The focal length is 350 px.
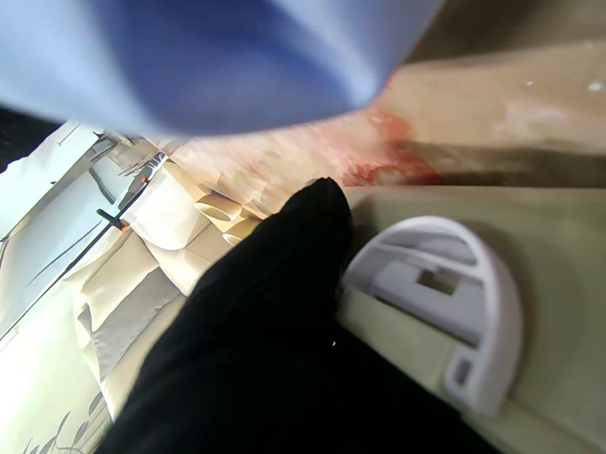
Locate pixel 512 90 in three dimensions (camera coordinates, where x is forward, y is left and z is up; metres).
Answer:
(0.086, -0.054, 0.035)

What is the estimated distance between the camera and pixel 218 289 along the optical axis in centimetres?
6.8

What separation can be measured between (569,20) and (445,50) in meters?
0.029

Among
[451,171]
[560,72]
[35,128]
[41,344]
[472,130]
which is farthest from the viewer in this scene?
[41,344]

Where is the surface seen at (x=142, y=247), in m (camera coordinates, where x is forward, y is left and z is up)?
(0.777, 0.351, -0.045)

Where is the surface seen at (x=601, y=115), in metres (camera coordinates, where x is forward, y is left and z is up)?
(0.076, -0.069, 0.026)

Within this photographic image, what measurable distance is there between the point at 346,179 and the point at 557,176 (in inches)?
4.63

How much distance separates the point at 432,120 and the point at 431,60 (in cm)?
2.4

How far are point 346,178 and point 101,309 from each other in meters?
0.690

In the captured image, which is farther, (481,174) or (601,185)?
(481,174)

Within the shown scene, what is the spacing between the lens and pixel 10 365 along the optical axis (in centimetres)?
78.9

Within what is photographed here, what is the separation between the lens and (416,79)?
10.5 centimetres

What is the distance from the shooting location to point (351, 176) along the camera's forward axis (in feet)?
0.646

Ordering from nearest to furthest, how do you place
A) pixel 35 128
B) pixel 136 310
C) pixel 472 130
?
pixel 472 130
pixel 35 128
pixel 136 310

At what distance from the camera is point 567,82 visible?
2.97 inches

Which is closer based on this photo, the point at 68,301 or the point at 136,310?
the point at 136,310

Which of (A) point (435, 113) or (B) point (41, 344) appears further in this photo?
(B) point (41, 344)

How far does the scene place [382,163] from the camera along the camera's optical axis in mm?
161

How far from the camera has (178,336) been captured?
6.2cm

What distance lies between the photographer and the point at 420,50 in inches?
3.78

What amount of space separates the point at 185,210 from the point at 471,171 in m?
0.721

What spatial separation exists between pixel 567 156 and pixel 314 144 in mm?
128

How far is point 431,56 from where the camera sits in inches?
3.74
